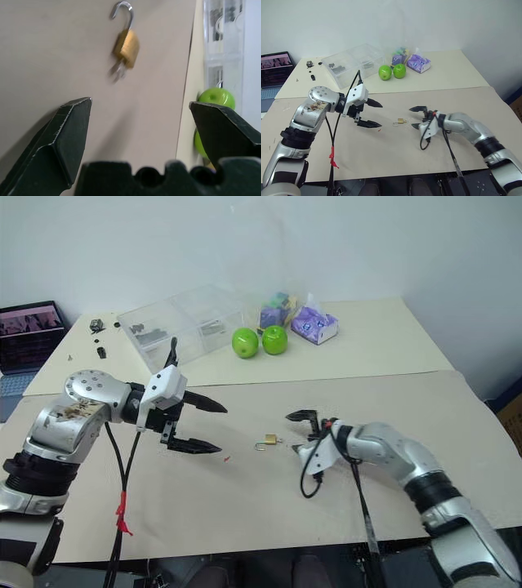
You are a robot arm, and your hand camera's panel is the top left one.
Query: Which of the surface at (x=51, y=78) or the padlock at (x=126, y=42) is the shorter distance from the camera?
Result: Pretty sure it's the surface at (x=51, y=78).
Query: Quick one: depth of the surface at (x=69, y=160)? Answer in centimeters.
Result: Looks like 6.6 centimeters.
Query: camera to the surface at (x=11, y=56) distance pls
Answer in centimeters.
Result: Looks like 6.8 centimeters.
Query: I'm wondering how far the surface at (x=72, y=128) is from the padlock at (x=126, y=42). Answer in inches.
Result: It comes to 3.0 inches.
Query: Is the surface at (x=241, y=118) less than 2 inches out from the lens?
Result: no
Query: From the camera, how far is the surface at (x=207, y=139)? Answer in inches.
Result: It's about 3.2 inches away.
